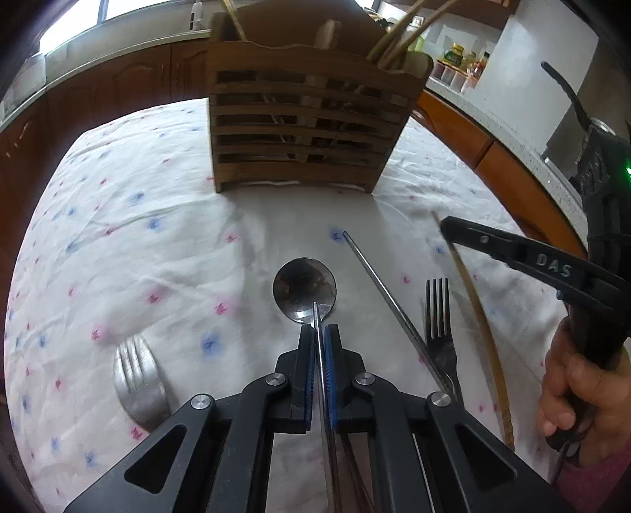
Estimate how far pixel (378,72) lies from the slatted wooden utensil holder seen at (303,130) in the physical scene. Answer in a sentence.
The estimated distance from pixel (378,72) to the slatted wooden utensil holder seen at (303,130) is 2.7 inches.
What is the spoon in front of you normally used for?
Scooping, stirring or eating food
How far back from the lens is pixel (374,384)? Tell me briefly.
Pixel (374,384) appears at a camera distance of 2.8 inches.
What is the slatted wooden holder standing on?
A white flowered tablecloth
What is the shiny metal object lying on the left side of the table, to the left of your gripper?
It is a metal fork.
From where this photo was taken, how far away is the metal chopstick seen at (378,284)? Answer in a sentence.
From the viewpoint of this photo, the metal chopstick seen at (378,284) is 6.2 inches away.
